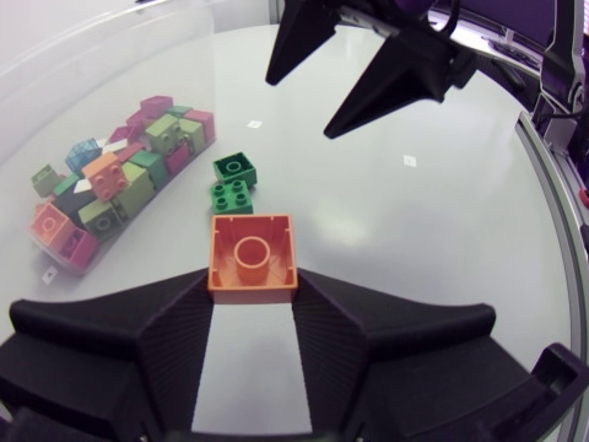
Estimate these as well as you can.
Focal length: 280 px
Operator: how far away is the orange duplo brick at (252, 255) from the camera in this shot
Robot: 10.2 cm
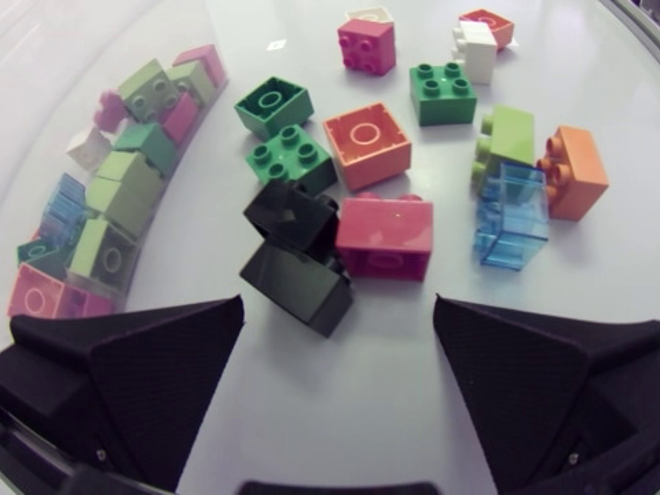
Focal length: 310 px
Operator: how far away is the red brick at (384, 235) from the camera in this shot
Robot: 10.0 cm
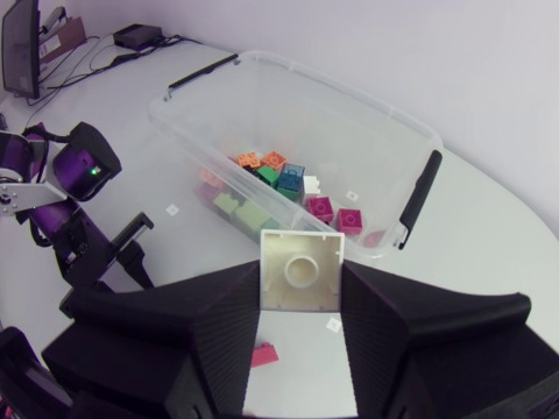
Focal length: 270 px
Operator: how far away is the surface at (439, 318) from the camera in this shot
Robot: 4.3 cm
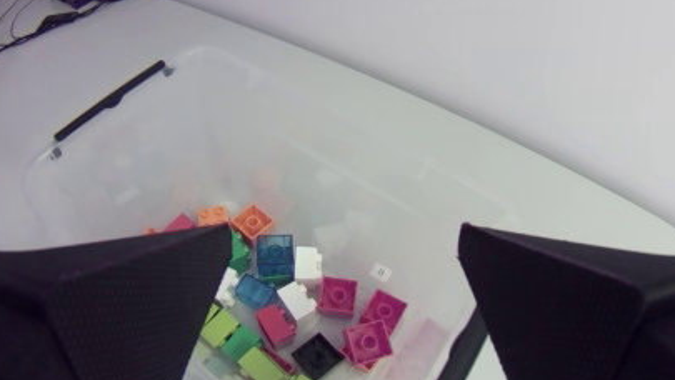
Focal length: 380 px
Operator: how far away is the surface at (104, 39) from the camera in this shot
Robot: 59.2 cm
